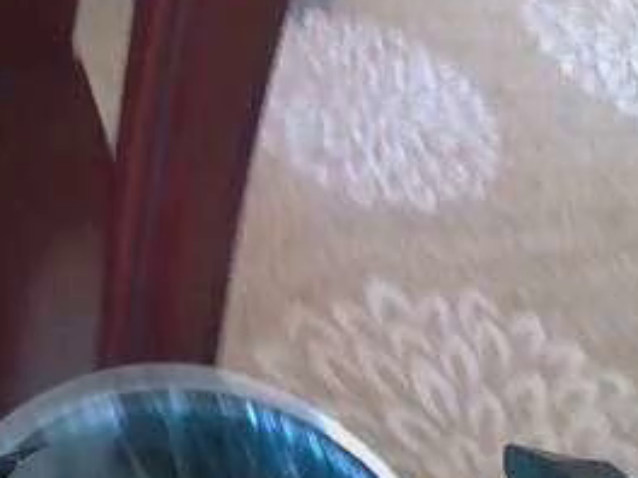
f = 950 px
Prompt: Less than 50 centimeters from the camera: is that where the point at (341, 324) is?
Response: No.

Prompt: What's the distance between the point at (561, 230) and the point at (341, 324)?
Response: I get 30.7 centimeters.

Prompt: Check: the point at (385, 375) nearer than 200 centimeters to camera?
Response: Yes.

Prompt: Is the separation between the point at (552, 290) and the camera under 40 centimeters?
Response: No.

Prompt: Is the point at (547, 76) more in the foreground than the point at (414, 158)?
Response: No.

Prompt: So how far away from us is the point at (561, 230) in this picture?
Response: It's roughly 101.4 centimeters from the lens.

Prompt: What's the depth of the point at (595, 141) in this frame?
Response: Roughly 115.3 centimeters.

